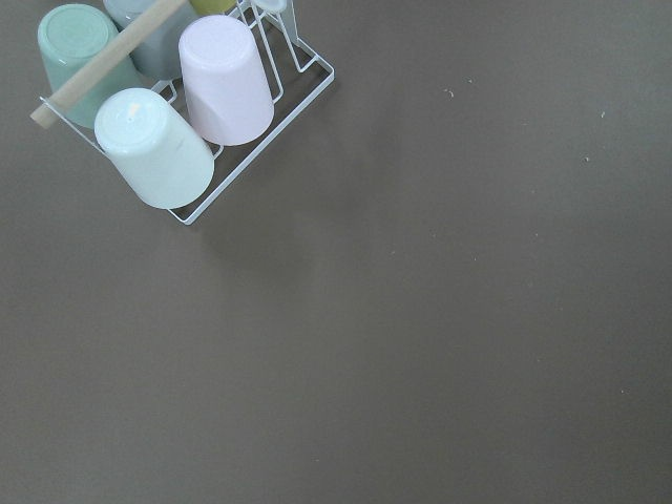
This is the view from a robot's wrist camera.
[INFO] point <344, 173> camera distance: 51.8 cm
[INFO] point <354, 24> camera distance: 54.8 cm
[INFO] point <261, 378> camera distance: 48.1 cm
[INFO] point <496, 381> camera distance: 47.9 cm
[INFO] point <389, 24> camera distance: 54.7 cm
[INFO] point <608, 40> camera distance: 54.2 cm
